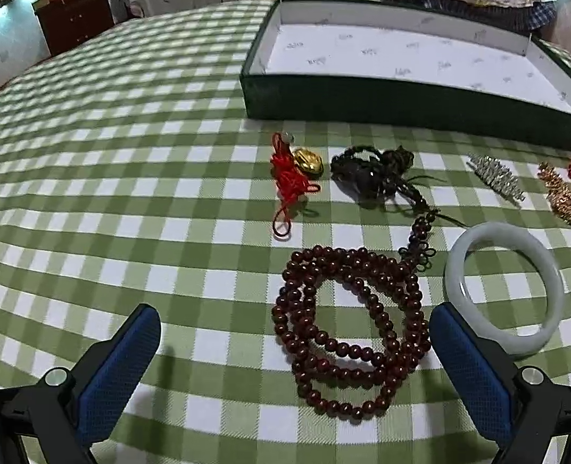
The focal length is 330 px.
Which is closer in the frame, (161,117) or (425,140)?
(425,140)

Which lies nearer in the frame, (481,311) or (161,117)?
(481,311)

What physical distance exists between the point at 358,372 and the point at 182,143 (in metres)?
0.171

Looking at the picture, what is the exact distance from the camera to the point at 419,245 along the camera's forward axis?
0.146 metres

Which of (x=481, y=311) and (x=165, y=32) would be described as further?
(x=165, y=32)

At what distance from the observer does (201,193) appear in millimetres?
175

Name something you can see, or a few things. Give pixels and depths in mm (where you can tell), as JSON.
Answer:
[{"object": "dark corded ornament", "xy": [373, 173], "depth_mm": 160}, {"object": "bench", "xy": [83, 192], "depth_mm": 183}, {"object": "pale jade bangle", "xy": [506, 288]}]

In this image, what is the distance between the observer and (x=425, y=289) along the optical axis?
0.136m

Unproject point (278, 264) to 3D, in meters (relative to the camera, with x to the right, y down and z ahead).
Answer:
(-0.003, 0.015, 0.148)

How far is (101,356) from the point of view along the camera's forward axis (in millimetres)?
78

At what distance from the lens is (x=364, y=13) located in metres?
0.306

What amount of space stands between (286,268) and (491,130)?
0.590 ft

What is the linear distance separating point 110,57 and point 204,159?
0.270 m

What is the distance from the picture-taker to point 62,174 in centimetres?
19.4

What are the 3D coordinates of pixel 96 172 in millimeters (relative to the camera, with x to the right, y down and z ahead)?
(-128, -38, 193)

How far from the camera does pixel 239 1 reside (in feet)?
1.305

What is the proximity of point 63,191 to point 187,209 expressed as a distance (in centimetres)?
10.1

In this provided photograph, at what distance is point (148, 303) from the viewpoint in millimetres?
138
